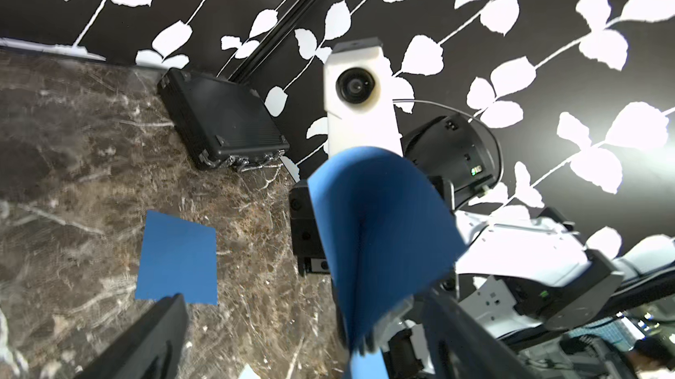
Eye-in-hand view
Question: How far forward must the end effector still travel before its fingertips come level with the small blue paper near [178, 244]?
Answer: About 24.9 centimeters

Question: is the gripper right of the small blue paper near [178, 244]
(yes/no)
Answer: Yes

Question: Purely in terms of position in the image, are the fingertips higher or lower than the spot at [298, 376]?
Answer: Higher

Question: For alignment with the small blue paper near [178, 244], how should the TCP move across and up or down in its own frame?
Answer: Left: 18.9 centimeters, down: 21.7 centimeters

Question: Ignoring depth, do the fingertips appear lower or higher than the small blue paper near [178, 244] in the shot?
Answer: Lower

